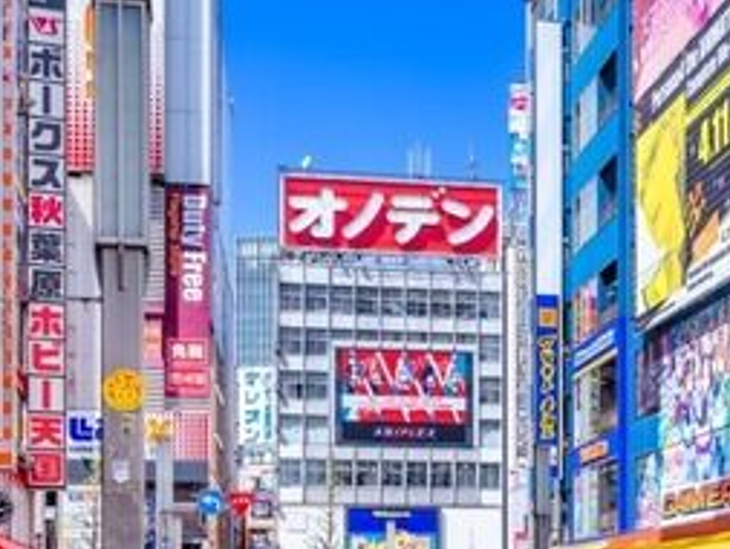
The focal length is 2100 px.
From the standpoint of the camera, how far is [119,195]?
13.5m

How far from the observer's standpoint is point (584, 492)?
66.8 meters

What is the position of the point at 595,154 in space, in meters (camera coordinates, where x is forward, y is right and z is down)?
(65.46, 7.24, -3.76)

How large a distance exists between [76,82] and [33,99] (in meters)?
19.9

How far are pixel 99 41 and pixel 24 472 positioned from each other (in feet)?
153

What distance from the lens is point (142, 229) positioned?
13.4 m

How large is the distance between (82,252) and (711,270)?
14.6 meters

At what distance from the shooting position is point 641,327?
57.3 meters

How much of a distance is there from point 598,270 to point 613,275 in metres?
1.00

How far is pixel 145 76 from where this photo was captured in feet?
44.4

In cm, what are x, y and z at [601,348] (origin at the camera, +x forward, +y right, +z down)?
(6319, 716, 223)

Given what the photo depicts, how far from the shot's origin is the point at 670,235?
53545 millimetres

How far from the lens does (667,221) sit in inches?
2131

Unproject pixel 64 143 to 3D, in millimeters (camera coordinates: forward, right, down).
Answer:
(53376, -7583, -3325)

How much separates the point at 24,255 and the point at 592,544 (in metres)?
20.5

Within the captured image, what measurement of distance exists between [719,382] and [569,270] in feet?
74.6

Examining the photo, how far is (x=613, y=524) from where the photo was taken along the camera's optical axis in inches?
2423

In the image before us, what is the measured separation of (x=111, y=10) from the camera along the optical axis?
538 inches
